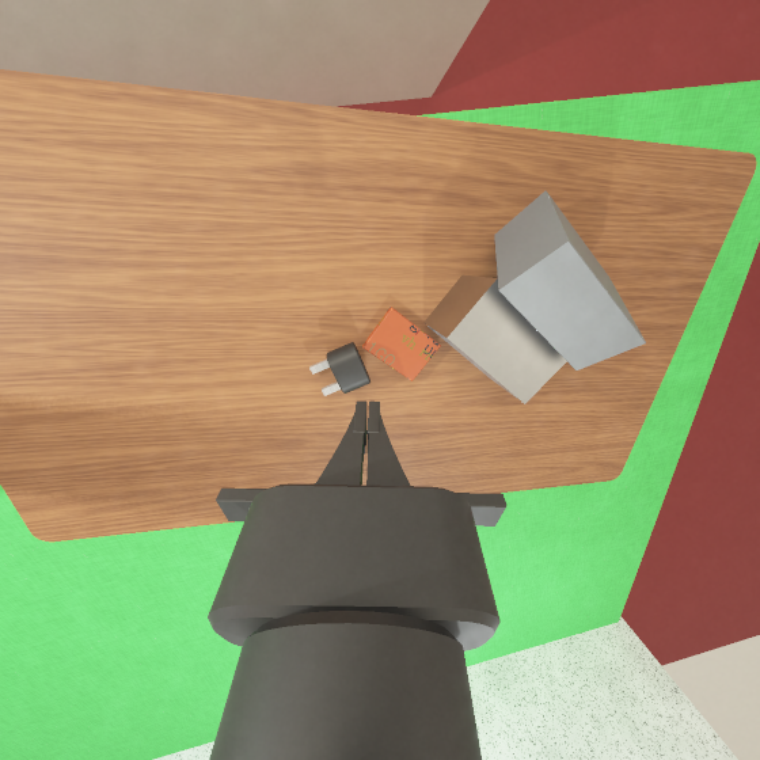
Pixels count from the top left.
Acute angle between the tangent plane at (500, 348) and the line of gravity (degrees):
90°
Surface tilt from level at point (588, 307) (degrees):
35°
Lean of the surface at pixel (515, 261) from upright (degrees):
0°
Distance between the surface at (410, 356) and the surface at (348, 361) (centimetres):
6 centimeters
